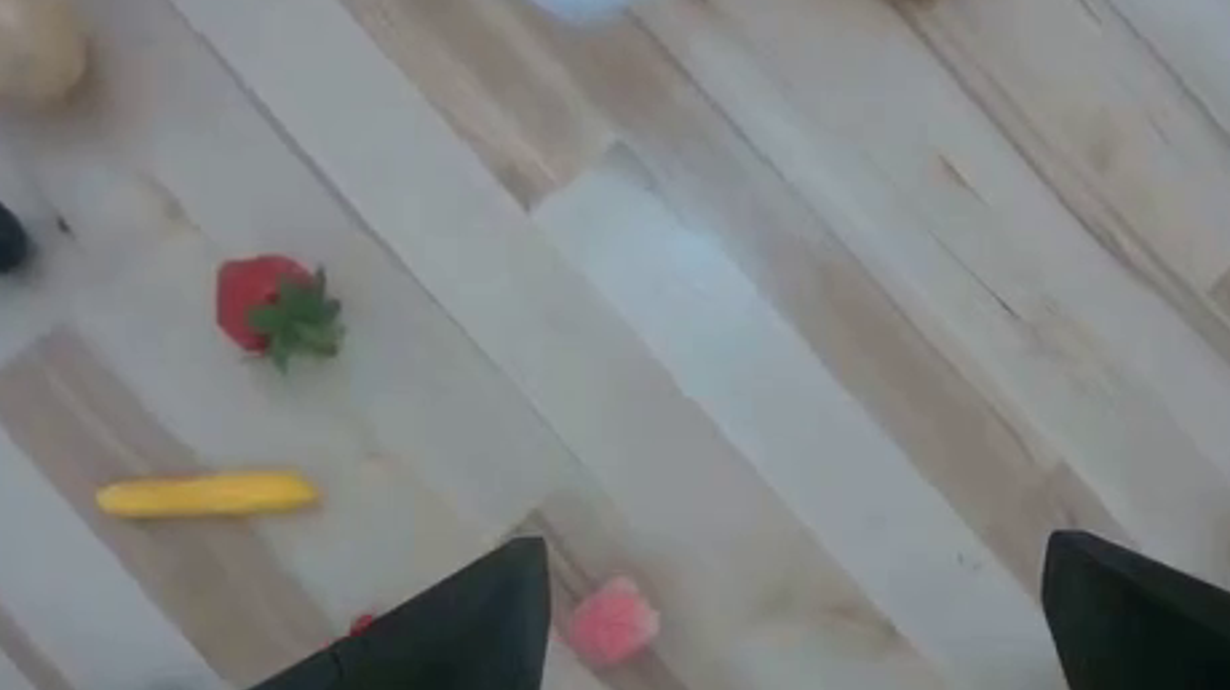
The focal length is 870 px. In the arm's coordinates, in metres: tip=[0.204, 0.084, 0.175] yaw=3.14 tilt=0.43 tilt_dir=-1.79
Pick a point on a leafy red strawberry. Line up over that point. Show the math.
Leafy red strawberry: pixel (276, 314)
Going straight down, the gripper lands at: (695, 506)
Error right in the image ≈ -0.132 m
Error up in the image ≈ 0.061 m
Image right, in the arm's axes = (cos(yaw), sin(yaw)) = (cos(3.14), sin(3.14)) = (-1.000, 0.002)
Image up, in the arm's axes = (-sin(yaw), cos(yaw)) = (-0.002, -1.000)
Move = error right × image right + error up × image up = -0.132 × (-1.000, 0.002) + 0.061 × (-0.002, -1.000) = (0.132, -0.061) m
New position = tip + move = (0.204, 0.084) + (0.132, -0.061) = (0.336, 0.023) m
Distance to move = √(0.132² + (-0.061)²) = 0.145 m
Already lined up (within 0.02 m)? 0.145 ≥ 0.02, so no
